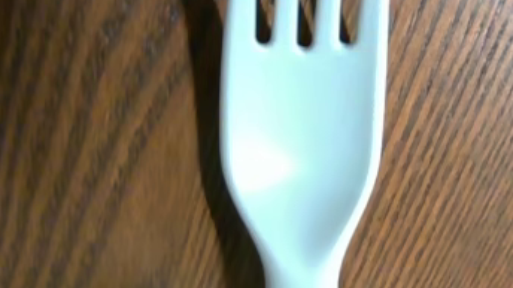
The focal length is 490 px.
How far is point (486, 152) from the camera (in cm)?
8.2
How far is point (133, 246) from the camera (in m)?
0.088
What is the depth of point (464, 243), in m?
0.089
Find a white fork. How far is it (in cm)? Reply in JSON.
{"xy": [301, 94], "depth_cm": 7.6}
